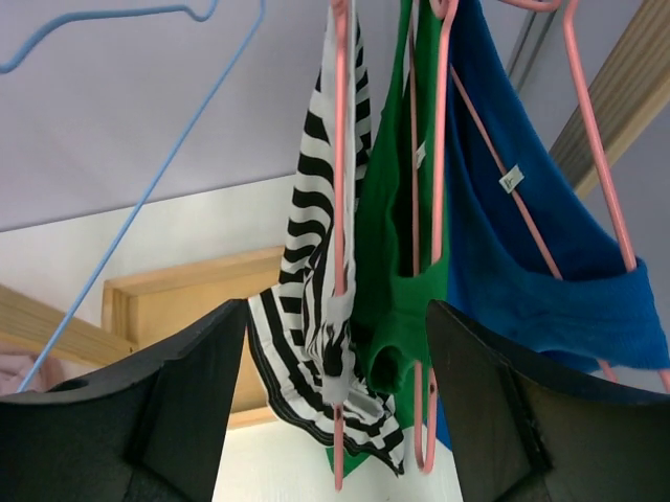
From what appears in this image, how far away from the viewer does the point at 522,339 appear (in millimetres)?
297

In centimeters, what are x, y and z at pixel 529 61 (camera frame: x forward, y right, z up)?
(56.0, 26.2, 26.8)

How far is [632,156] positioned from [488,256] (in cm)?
24.9

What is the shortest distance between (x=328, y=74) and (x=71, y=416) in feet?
1.005

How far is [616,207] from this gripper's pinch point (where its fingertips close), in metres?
0.136

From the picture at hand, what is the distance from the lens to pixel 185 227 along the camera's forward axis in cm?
69.4

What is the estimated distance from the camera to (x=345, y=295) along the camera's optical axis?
195mm

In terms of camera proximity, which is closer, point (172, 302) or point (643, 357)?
point (643, 357)

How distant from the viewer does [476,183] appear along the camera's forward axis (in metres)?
0.304

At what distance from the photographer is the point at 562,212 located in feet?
0.743

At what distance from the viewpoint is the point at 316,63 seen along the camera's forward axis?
52.4 centimetres

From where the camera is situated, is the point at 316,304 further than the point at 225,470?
No

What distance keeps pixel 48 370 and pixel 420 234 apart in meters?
0.567

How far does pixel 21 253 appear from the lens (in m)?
0.689

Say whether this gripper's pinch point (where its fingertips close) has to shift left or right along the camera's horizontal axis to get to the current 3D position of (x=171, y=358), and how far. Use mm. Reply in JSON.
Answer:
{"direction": "left", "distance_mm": 36}

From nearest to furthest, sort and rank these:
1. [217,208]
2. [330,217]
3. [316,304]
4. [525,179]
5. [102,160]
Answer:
[525,179], [316,304], [330,217], [102,160], [217,208]

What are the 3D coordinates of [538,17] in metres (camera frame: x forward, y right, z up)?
(0.512, 0.252, 0.302)

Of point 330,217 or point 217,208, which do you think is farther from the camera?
point 217,208

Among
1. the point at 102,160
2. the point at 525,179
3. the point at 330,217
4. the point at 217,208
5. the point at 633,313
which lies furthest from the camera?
the point at 217,208

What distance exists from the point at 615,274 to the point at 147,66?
1.685ft

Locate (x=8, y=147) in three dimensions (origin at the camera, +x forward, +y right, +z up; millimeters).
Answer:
(547, -446, 145)

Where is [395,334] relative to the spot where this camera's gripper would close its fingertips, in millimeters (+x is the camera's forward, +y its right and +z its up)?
(98, 35, -28)

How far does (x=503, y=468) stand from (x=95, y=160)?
67.6cm

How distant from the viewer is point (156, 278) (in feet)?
1.985

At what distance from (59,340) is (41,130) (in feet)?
0.943

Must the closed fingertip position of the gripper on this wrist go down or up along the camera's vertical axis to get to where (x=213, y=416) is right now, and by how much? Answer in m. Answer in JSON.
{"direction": "down", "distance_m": 0.025}

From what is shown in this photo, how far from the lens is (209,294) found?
0.634 meters
